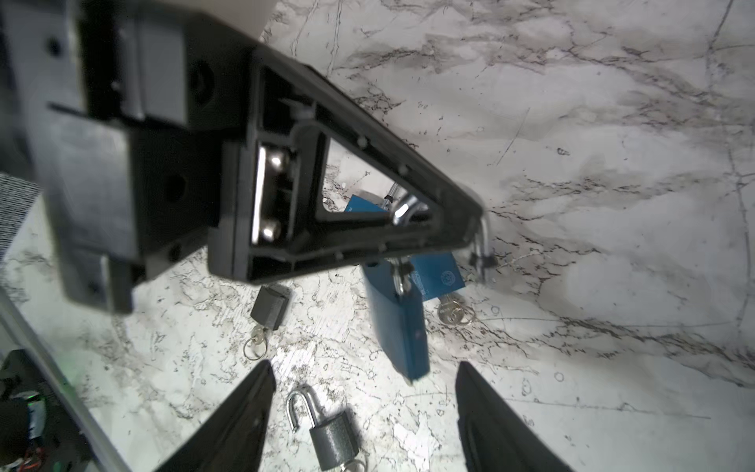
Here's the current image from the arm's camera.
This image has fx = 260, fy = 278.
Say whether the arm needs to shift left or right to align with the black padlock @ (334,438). Left, no doubt.
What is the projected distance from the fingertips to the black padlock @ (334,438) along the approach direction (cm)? 5.0 centimetres ahead.
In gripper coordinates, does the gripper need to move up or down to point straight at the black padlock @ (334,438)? Move down.
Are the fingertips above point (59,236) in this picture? No.
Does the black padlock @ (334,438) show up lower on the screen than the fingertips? Yes.
